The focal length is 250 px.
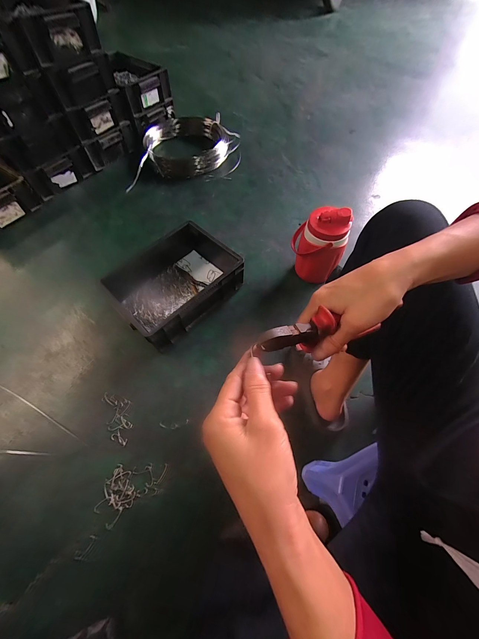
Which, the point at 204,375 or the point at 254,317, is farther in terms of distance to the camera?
the point at 254,317

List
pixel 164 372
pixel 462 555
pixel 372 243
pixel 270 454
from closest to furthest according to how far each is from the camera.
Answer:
pixel 270 454 < pixel 462 555 < pixel 372 243 < pixel 164 372

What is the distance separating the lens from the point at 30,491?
541 mm

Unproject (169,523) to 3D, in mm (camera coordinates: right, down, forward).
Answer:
(-141, 410, 503)

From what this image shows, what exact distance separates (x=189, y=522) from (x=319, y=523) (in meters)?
0.252

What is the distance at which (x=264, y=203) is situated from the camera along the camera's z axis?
3.232 feet

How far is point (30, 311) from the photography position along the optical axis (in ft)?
2.546

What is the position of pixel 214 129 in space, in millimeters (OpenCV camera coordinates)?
(-116, -897, 1177)

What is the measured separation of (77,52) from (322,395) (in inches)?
51.77

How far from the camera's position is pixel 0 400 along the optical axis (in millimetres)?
629

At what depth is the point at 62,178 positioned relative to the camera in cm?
100.5

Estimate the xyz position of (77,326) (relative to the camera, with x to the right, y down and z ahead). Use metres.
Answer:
(-0.471, 0.019, 0.727)

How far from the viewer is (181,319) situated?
2.087ft

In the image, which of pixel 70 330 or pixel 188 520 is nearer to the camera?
pixel 188 520

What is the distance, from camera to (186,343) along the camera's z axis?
68.0cm

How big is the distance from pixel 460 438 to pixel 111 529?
24.47 inches

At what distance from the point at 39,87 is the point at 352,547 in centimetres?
137.1

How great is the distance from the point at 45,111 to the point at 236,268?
0.874 m

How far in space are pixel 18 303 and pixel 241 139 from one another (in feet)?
3.743

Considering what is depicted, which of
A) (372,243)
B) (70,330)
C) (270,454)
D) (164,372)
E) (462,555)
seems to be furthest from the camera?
(70,330)

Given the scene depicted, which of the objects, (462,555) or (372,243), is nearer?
(462,555)

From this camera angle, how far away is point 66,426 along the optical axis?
59.6 centimetres

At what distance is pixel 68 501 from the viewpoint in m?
0.528
